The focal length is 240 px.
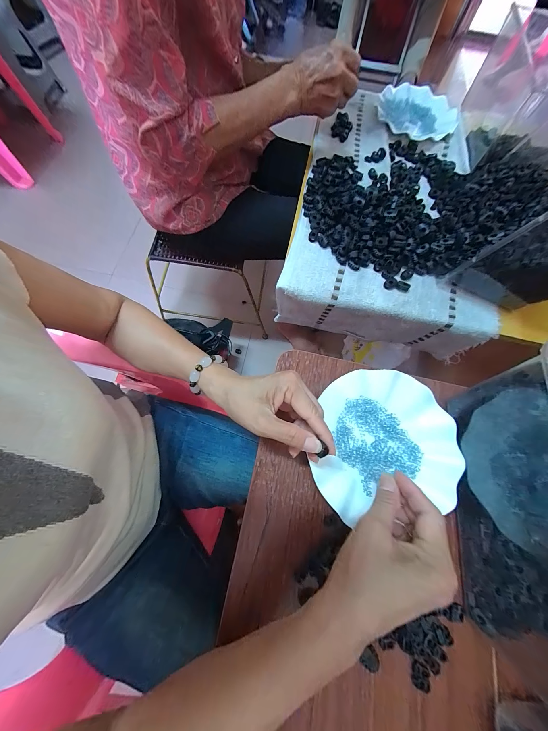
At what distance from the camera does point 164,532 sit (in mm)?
377

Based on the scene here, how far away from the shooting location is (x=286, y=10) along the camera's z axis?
51.31 inches

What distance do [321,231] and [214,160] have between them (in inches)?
9.07

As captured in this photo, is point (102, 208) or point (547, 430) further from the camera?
point (102, 208)

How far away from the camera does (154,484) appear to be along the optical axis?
35.5 cm

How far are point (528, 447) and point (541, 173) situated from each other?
472 mm

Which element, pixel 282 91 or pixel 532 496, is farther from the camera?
pixel 282 91

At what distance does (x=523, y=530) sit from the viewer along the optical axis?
0.263m

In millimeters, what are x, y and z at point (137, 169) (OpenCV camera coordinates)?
(-265, -379, 465)

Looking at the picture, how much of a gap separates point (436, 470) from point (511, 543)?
3.72 inches

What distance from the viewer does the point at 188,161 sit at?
15.64 inches

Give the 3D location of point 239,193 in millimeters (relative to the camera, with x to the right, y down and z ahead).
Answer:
(-69, -350, 489)

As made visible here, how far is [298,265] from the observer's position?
1.369 feet

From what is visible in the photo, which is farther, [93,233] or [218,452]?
[93,233]

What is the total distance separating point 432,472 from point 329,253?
1.201 ft

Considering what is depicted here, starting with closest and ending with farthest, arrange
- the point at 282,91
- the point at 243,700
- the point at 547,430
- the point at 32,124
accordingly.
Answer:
the point at 243,700 → the point at 547,430 → the point at 282,91 → the point at 32,124

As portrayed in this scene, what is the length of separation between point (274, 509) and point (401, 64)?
195.9cm

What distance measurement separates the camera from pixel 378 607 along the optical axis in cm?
17.2

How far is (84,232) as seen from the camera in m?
1.354

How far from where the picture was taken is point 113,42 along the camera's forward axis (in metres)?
0.288

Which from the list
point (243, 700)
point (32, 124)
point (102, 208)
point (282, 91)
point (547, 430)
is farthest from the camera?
point (102, 208)

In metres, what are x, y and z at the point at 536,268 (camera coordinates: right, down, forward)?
(0.368, -0.137, 0.337)

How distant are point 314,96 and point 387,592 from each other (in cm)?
63.0
